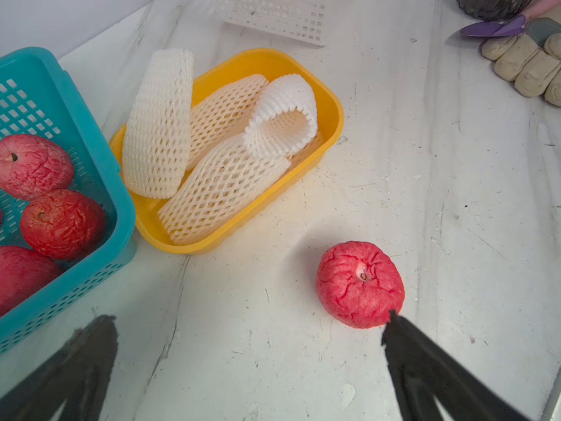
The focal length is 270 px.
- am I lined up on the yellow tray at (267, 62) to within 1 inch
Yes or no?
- no
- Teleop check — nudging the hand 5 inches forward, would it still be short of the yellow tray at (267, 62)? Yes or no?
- yes
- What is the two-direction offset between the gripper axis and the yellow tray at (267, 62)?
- right 0.6 inches; up 2.2 inches
